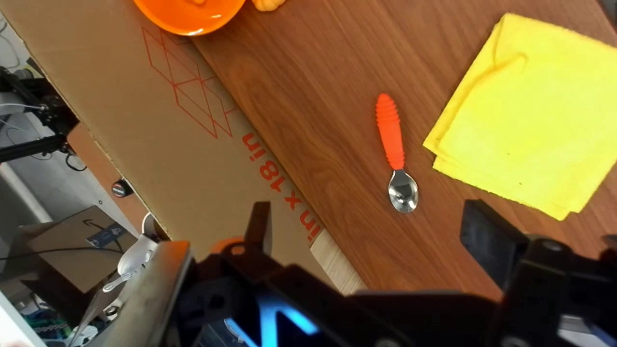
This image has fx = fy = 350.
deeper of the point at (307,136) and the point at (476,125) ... the point at (307,136)
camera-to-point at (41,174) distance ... 204.7 cm
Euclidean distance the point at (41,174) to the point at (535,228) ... 244.4 cm
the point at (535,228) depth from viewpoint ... 39.2 cm
